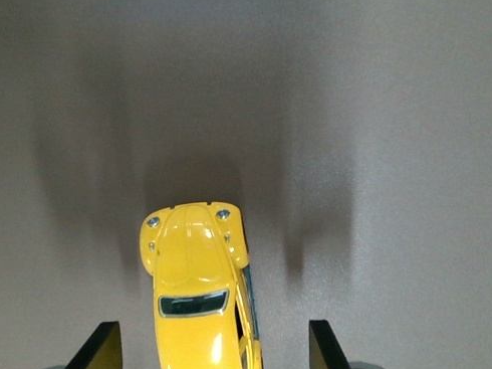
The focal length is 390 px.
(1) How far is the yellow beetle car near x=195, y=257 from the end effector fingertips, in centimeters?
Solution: The yellow beetle car near x=195, y=257 sits 3.5 cm from the gripper's fingertips.
